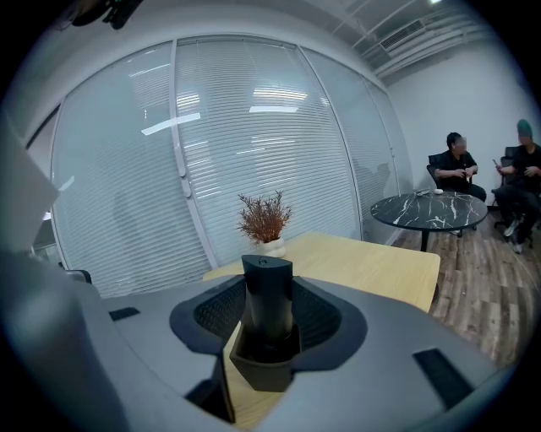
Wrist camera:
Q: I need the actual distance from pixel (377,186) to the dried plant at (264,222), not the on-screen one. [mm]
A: 1238 millimeters
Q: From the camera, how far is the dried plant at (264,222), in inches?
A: 18.5 inches
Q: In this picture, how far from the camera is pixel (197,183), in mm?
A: 538 millimeters
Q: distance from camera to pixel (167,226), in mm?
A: 504 millimeters
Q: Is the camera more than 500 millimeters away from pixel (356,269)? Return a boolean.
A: false
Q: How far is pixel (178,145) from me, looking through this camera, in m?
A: 0.481 meters
